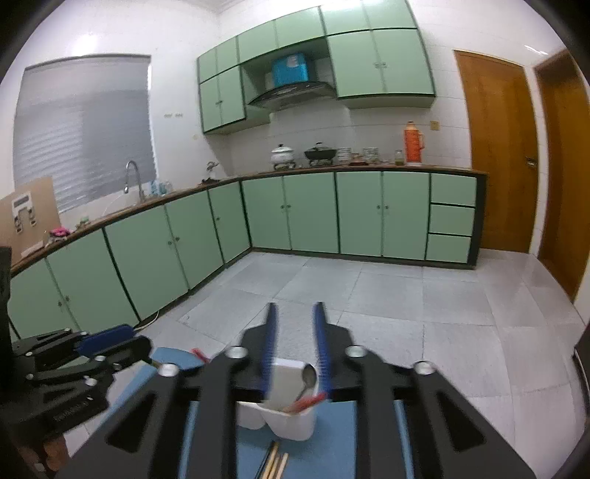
Operator: What is the distance between the camera and the spot at [276, 259]? Round it.
Robot: 2.1 m
Operator: What is the distance between the camera and the spot at [417, 171]? Round it.
Robot: 1.4 m
Operator: What is the distance between the camera and the spot at [476, 343]? Round it.
Robot: 0.8 m
Operator: What is the distance between the camera and the spot at [396, 182]? Round it.
Robot: 1.5 m
Operator: What is the distance between the camera and the spot at [453, 157]? Round it.
Robot: 1.6 m
Operator: What is the distance between the camera and the spot at [155, 99]? Round it.
Robot: 1.5 m
Operator: Can you tell if the spot at [193, 156] is more than 1 m away from the camera? (Y/N)
Robot: Y
